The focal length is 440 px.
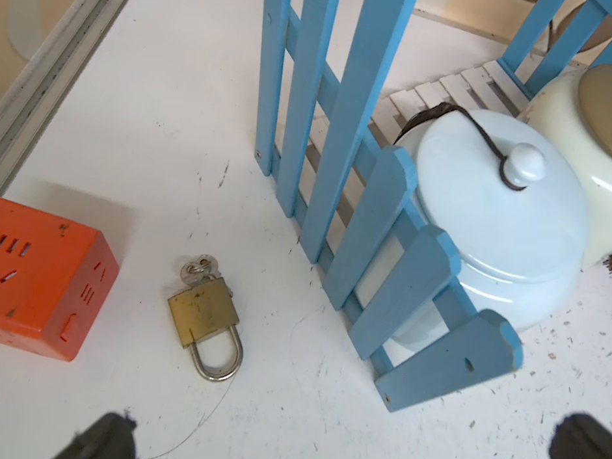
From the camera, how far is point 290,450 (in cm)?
27.7

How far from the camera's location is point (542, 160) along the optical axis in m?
0.20

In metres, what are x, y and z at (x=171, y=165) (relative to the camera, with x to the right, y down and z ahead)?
(-0.101, -0.048, 0.344)

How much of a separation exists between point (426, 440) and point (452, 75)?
317 mm

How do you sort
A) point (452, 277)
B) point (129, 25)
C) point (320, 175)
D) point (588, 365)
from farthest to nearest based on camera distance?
1. point (129, 25)
2. point (588, 365)
3. point (320, 175)
4. point (452, 277)

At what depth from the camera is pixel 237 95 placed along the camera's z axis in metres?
0.38

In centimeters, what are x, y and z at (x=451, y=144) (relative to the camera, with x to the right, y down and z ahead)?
(7.5, -4.1, 21.5)

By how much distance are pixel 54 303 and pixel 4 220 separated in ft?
0.18

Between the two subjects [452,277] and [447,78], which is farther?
[447,78]

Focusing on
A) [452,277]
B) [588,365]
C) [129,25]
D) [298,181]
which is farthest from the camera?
[129,25]

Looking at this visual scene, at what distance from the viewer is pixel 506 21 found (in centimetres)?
49.3

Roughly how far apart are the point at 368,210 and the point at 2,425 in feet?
0.75

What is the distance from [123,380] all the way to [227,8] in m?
0.33

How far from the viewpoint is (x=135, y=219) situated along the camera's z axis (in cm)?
32.2

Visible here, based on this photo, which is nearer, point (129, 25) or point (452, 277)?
point (452, 277)

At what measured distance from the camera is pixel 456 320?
0.17 m

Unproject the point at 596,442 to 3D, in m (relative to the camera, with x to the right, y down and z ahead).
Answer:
(0.056, 0.038, 0.082)

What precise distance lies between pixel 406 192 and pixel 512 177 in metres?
0.07

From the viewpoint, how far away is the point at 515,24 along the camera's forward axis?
0.49 meters

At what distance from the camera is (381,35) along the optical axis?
0.15 m

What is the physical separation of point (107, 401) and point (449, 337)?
0.20 m

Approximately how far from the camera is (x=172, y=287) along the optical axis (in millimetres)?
307

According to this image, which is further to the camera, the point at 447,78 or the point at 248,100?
the point at 447,78
